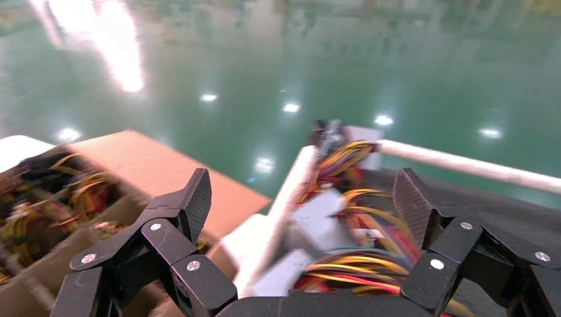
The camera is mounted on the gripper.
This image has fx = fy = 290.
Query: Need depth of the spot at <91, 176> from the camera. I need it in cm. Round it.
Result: Approximately 44 centimeters.
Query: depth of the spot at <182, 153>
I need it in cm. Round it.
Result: Close to 59 centimeters.
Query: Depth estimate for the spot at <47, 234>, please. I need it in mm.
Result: That's 426 millimeters.
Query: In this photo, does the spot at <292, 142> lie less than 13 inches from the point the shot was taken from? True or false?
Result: False.
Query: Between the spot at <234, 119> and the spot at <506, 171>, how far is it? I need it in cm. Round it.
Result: I'd say 54 centimeters.
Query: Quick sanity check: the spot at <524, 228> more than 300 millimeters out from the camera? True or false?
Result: True.
